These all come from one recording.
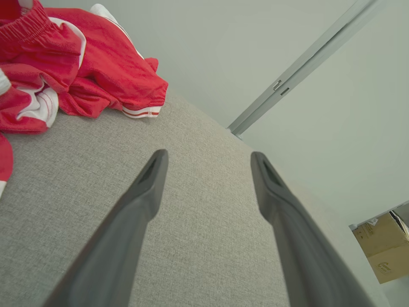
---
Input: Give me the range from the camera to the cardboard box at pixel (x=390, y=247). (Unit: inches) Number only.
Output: 40.0
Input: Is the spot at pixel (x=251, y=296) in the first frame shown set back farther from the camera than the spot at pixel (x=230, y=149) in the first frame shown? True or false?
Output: false
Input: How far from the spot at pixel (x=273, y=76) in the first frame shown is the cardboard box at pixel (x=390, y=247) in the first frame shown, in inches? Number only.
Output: 42.0
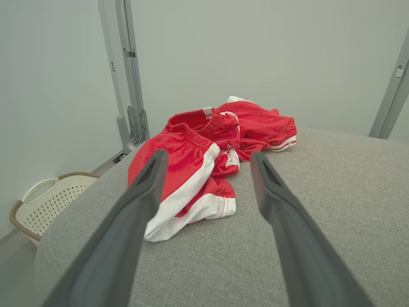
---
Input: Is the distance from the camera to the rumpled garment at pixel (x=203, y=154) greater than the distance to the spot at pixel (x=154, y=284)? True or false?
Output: true
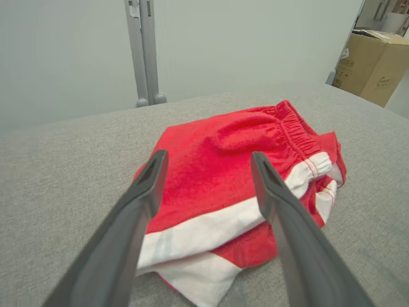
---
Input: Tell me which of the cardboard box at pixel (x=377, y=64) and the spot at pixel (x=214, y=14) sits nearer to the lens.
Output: spot at pixel (x=214, y=14)
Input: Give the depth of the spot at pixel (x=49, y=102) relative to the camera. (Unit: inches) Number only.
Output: 19.8
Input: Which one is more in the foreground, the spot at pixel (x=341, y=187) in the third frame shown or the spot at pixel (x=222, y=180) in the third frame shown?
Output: spot at pixel (x=222, y=180) in the third frame shown
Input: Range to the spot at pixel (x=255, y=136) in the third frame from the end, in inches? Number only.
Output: 32.7
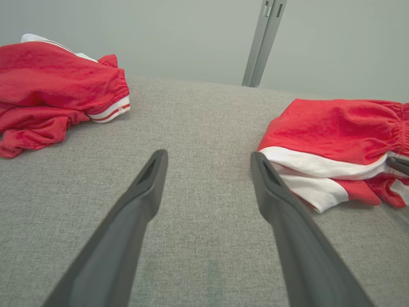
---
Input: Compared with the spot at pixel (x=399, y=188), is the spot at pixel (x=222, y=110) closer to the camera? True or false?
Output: false
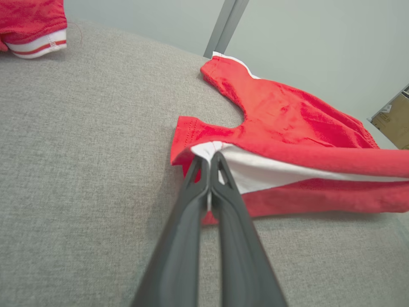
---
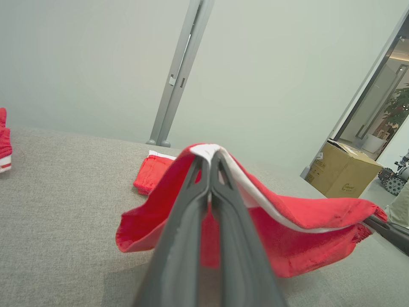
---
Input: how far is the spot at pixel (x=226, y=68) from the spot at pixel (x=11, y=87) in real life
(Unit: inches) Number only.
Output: 25.7
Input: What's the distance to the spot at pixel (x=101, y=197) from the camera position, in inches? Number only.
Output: 10.9
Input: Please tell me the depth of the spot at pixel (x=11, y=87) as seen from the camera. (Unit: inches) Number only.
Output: 20.7
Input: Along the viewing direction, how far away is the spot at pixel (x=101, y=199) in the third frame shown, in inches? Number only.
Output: 7.7
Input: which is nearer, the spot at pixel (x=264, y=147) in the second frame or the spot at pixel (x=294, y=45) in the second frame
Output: spot at pixel (x=264, y=147) in the second frame
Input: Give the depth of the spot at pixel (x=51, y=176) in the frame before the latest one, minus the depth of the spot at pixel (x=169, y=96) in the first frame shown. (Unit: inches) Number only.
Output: -10.4
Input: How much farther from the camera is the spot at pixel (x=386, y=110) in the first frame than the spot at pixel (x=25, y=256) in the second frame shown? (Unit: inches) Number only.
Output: 6.9
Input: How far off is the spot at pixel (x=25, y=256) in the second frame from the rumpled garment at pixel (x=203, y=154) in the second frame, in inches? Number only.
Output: 25.1
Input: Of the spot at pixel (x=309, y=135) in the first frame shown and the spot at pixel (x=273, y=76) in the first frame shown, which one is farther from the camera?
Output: spot at pixel (x=309, y=135) in the first frame shown
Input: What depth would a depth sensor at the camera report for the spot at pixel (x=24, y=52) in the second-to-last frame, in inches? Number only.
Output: 6.9
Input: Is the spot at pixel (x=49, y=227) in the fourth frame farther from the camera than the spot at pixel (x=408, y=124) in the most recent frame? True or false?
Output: false
